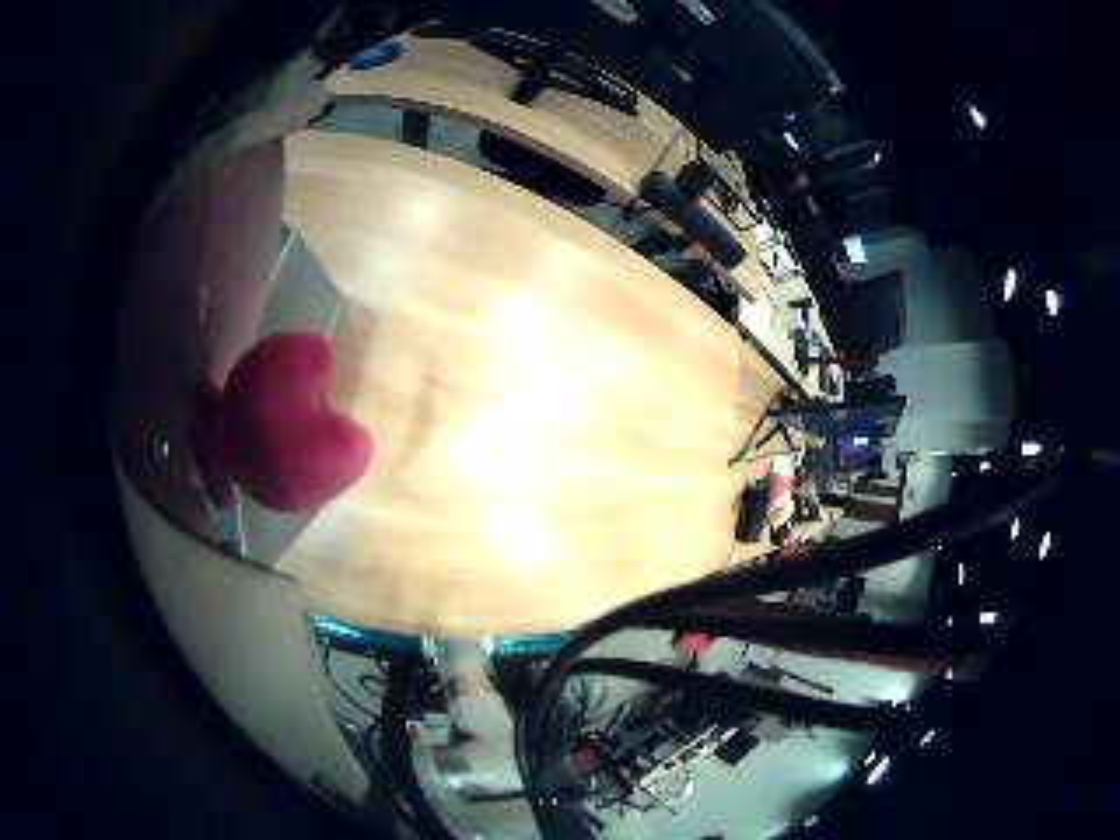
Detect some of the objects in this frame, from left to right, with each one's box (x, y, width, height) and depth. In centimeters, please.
black office chair: [480, 130, 126, 76]; 59.4 cm
black office chair: [668, 259, 70, 67]; 116.2 cm

